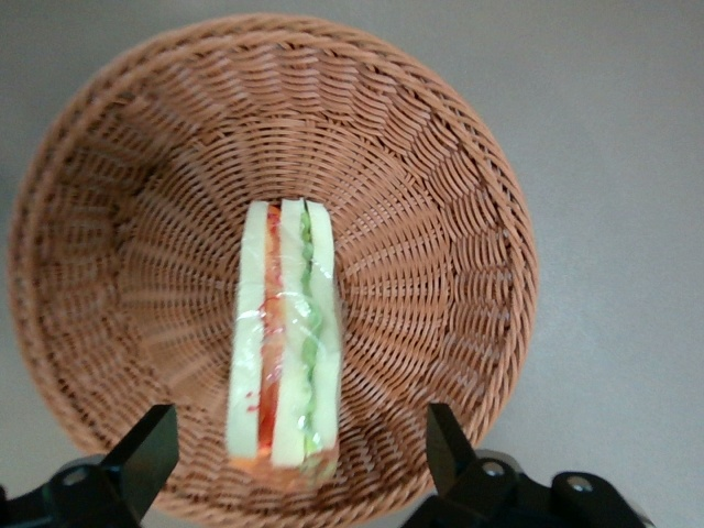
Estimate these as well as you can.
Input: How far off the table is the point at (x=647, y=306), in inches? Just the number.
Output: 0.0
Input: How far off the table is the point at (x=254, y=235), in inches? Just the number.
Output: 2.1
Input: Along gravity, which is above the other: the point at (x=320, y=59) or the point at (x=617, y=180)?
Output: point at (x=320, y=59)
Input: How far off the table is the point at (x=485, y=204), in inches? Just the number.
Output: 1.8
